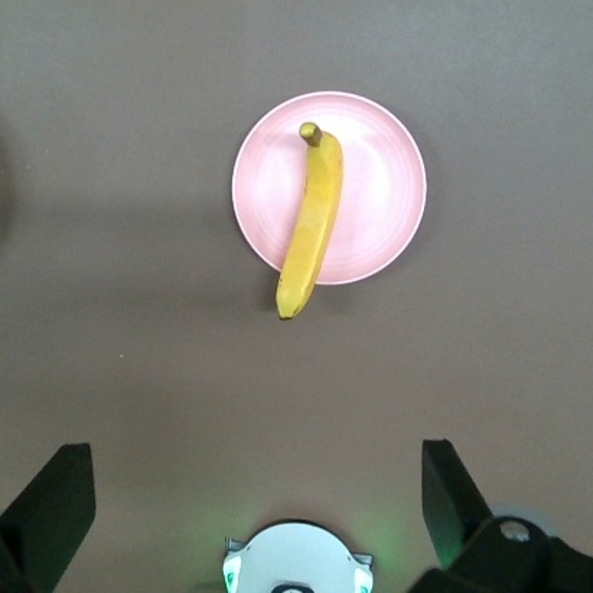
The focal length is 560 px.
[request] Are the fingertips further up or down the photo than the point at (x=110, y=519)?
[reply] up
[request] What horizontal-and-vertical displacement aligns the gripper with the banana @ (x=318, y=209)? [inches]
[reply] right: 1.5, up: 2.1
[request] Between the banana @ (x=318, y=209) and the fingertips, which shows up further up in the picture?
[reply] the banana @ (x=318, y=209)
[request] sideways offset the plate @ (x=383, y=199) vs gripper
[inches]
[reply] right: 4.2
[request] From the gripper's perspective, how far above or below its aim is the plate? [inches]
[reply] up: 2.4
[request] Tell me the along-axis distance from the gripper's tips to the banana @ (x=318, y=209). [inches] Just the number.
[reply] 16.1
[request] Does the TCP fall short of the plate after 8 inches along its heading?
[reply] yes
